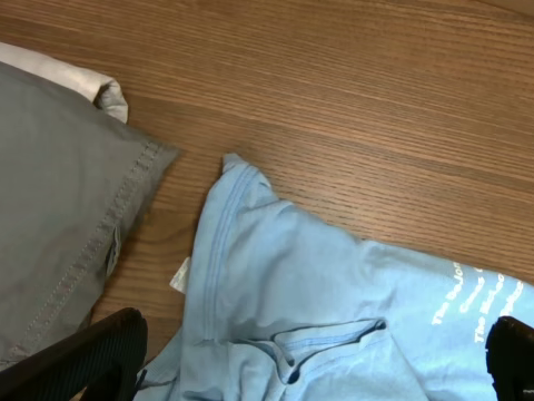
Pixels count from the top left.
**whats the distance to the grey garment @ (62, 167) from the gripper fingers
[A] 204 mm
[B] 111 mm**
[A] 204 mm

**In order to align with the cloth @ (334, 316), should the arm translate left or right?
[A] right
[B] left**
[A] right

**How much further along its pointing direction must the tool tip go to reach the level of the cloth @ (334, 316)?
[A] 307 mm
[B] 148 mm
[C] 637 mm
[D] 71 mm**
[B] 148 mm

